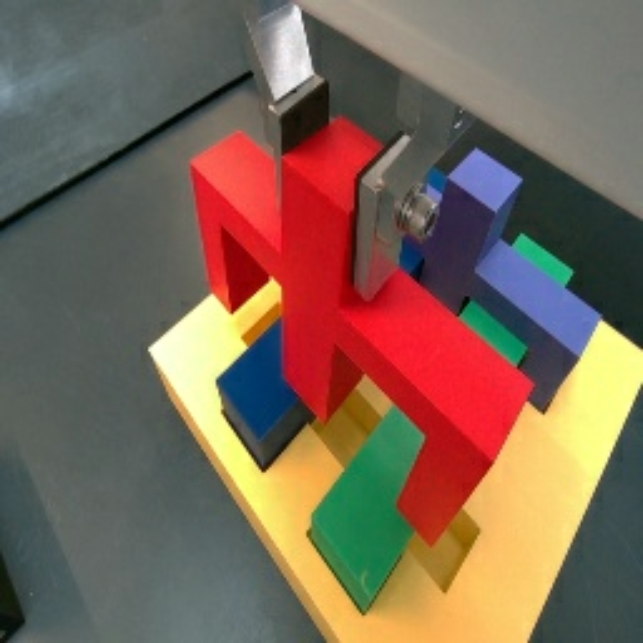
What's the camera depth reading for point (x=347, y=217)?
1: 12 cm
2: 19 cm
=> 1: 12 cm
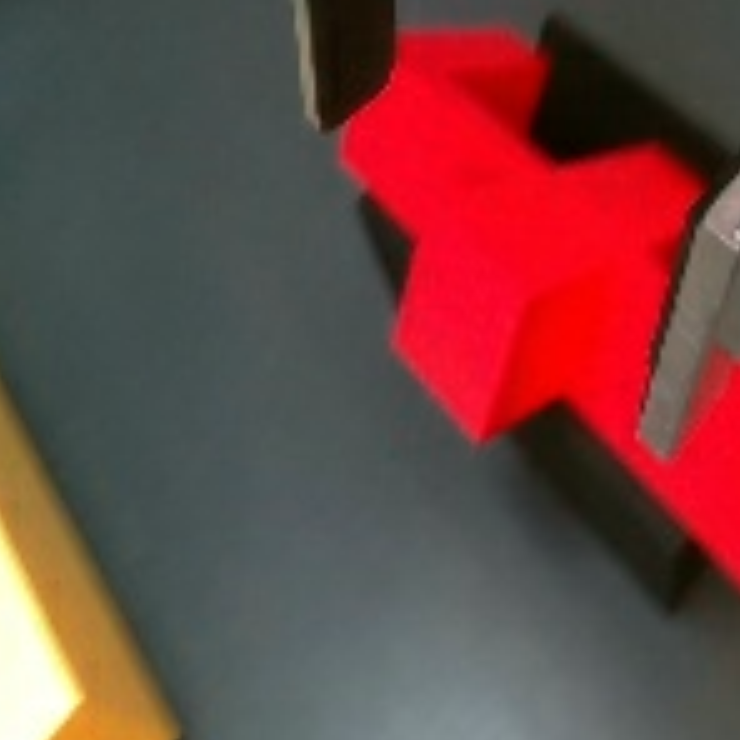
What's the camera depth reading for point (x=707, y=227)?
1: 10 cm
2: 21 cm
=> 1: 10 cm
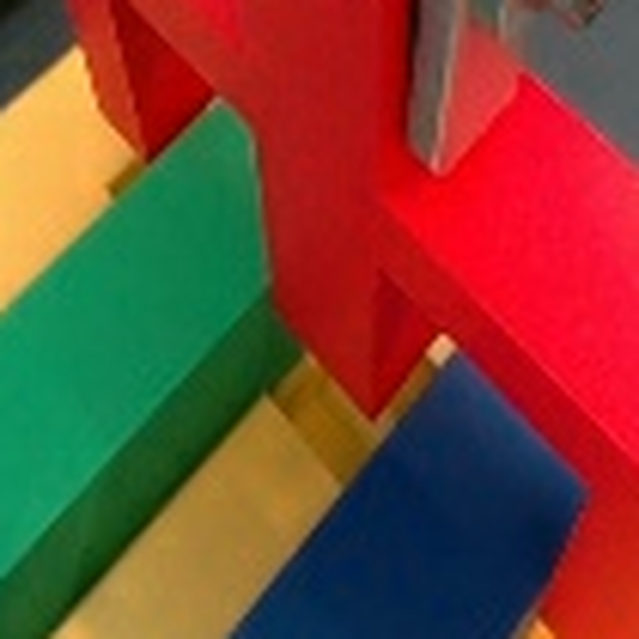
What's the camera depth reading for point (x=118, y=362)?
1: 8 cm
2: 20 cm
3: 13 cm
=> 2: 20 cm
